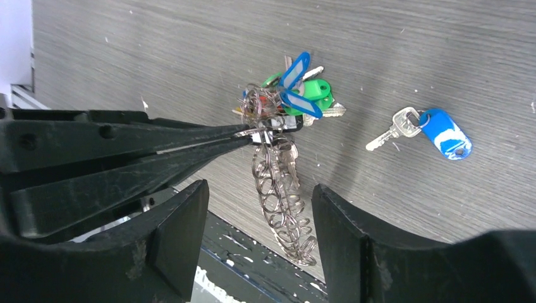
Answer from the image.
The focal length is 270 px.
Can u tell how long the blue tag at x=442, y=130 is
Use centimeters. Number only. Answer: 4.9
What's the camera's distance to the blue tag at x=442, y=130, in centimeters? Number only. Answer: 22.2
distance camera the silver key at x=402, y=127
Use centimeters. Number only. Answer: 23.9
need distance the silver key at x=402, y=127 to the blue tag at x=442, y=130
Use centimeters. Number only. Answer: 3.0
